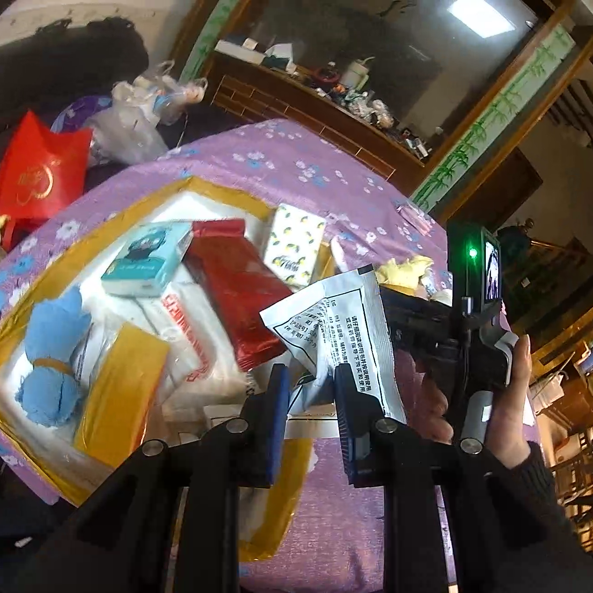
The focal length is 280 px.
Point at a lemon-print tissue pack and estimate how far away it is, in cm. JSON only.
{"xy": [295, 242], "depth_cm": 26.4}
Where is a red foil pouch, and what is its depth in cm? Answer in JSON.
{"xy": [238, 292], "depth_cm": 18.7}
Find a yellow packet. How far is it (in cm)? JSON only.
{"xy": [119, 392], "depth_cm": 11.5}
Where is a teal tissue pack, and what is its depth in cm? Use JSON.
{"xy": [147, 260], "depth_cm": 16.9}
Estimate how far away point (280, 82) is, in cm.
96.8
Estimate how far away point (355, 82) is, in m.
1.056
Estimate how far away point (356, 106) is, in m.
1.010
